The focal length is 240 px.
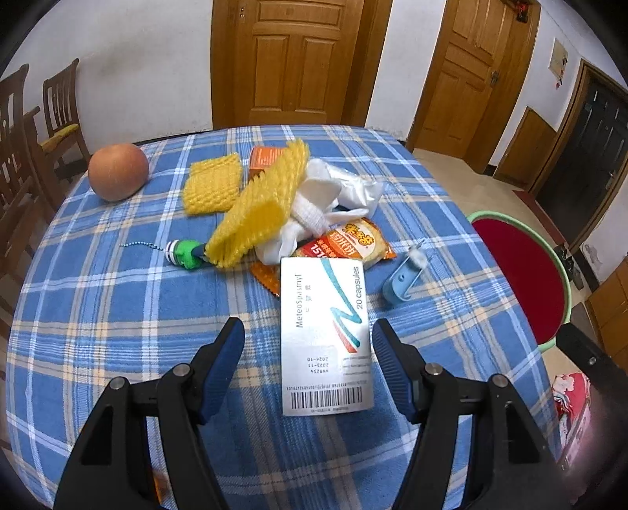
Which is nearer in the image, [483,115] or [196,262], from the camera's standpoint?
[196,262]

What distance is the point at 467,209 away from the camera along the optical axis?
131.2 centimetres

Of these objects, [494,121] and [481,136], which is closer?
[494,121]

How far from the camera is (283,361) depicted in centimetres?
11.4

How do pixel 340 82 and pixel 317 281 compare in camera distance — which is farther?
pixel 340 82

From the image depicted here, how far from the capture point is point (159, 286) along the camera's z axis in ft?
0.509

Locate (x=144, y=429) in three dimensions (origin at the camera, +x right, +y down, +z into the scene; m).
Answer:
(-0.059, 0.060, 0.054)

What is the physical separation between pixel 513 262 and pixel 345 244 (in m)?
0.401

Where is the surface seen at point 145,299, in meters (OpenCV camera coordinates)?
(-0.123, 0.029, 0.147)

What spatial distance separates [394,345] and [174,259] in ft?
0.508

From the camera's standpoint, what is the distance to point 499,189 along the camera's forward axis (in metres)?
1.690

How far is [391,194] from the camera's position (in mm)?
254

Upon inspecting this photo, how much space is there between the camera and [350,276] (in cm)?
13.8

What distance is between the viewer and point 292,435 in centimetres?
10.8

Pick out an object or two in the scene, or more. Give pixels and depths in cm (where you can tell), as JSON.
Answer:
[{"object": "blue plaid tablecloth", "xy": [98, 306]}, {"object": "medicine box", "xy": [324, 337], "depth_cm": 12.1}, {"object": "orange fruit", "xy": [118, 171], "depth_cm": 17.8}]

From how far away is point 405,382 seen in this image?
0.072m

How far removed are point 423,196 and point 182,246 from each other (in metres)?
0.261

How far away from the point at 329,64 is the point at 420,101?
656 mm
